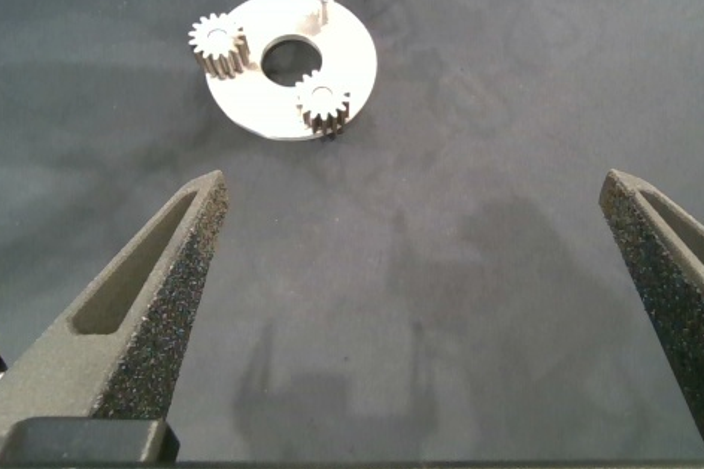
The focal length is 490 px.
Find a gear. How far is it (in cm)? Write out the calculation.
Location: (218, 38)
Opposite edges: (208, 19), (233, 76)
Apparent size = √((233 - 208)² + (76 - 19)²) = 62 px
True size ≈ 4.6 cm
Depth = focal length × true size / apparent size = 490 × 4.6 / 62 = 36.4 cm
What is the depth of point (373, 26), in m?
0.418
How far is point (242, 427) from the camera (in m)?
0.317
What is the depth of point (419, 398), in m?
0.330
